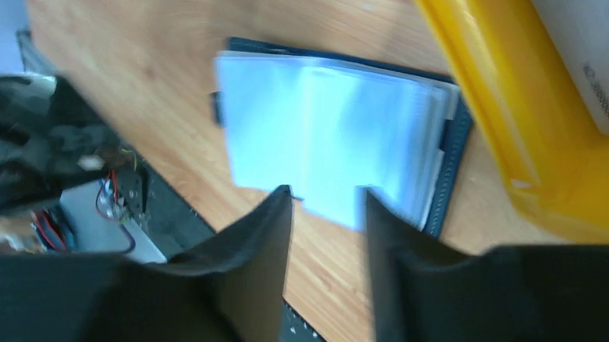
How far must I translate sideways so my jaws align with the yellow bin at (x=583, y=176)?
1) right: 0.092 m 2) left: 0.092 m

1)

